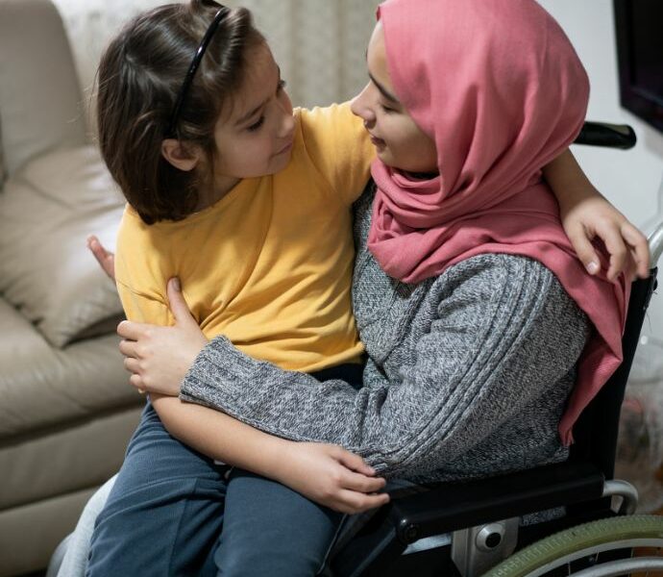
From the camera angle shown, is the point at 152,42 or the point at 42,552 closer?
the point at 152,42

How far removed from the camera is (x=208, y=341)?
45.3 inches

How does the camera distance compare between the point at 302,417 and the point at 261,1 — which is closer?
the point at 302,417

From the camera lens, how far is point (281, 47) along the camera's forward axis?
2545 mm

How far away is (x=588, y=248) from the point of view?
948 mm

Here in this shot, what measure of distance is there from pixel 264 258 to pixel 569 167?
0.43 metres

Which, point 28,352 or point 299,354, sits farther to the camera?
point 28,352

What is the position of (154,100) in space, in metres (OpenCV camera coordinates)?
(-0.23, -0.25, 1.12)

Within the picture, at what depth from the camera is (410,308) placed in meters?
1.08

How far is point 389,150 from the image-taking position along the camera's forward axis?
1.04m

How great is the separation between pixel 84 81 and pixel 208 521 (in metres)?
1.71

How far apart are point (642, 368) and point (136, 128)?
121 centimetres

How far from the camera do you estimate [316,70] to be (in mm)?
2635

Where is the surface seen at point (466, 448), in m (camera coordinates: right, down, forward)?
(0.16, 0.19, 1.01)

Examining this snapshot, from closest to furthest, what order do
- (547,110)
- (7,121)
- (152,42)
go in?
(547,110), (152,42), (7,121)

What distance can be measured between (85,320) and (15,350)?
161 millimetres

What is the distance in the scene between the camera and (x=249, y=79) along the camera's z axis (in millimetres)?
1118

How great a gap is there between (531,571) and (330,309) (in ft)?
1.42

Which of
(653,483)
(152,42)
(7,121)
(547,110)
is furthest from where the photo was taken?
(7,121)

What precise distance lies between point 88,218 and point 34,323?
29 centimetres

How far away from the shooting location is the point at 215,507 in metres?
1.15

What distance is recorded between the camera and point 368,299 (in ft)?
3.89

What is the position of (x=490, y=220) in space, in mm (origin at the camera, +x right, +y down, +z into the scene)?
(186, -79, 1002)
